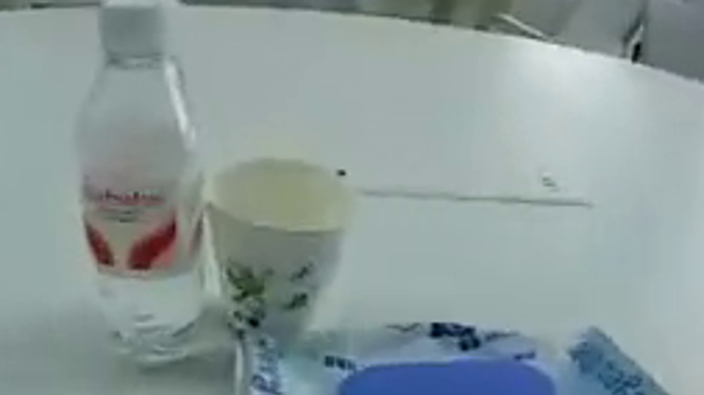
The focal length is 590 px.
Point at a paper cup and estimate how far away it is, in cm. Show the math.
Pixel: (279, 210)
Edge pixels: (258, 329), (287, 159)
Span in the image = √((287 − 258)² + (329 − 159)²) = 172 px
Actual span ≈ 9.0 cm
Distance = focal length × actual span ÷ span in the image = 590 × 9.0 ÷ 172 = 30.9 cm
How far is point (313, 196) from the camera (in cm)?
29.3
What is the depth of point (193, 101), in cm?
56.2
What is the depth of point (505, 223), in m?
0.450
